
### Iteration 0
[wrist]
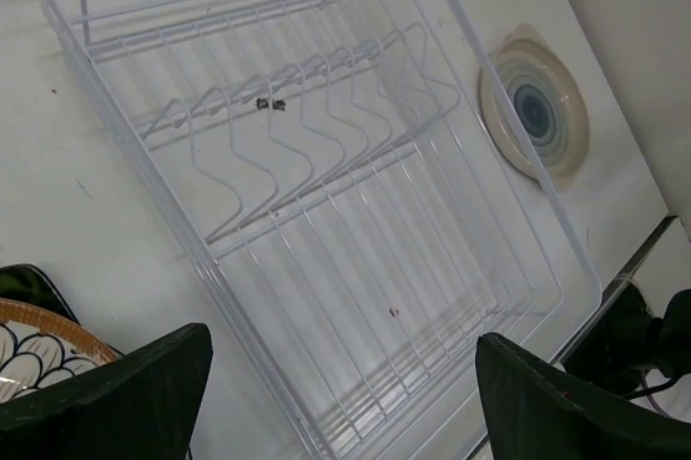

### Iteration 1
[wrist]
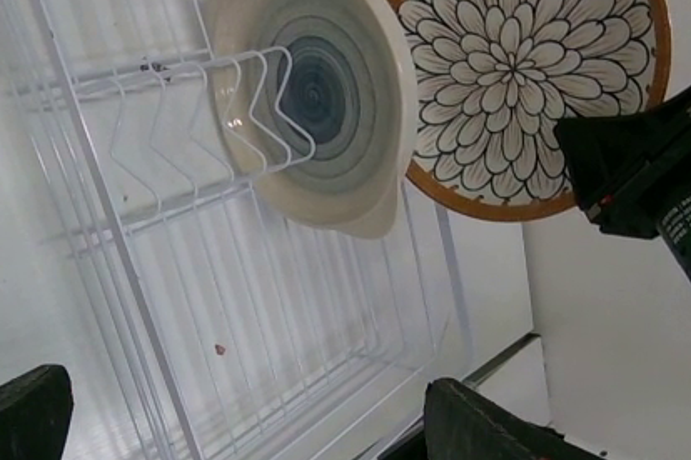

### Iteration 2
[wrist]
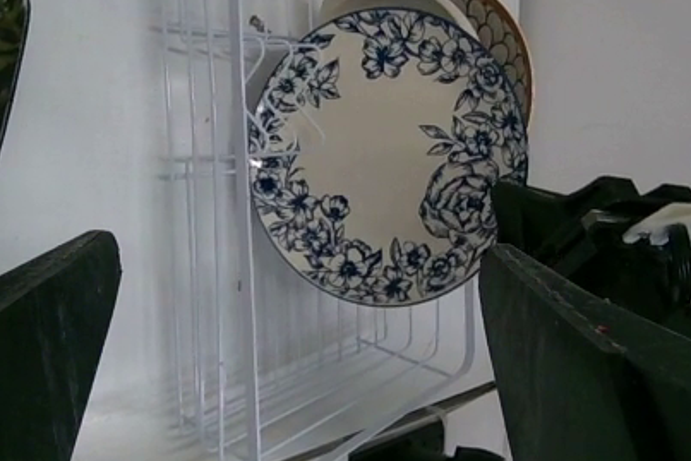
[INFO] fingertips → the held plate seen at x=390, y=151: 36.5 cm
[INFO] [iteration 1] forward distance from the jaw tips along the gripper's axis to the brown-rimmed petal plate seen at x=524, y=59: 33.3 cm
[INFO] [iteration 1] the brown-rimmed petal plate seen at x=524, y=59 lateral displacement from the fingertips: 17.6 cm to the right
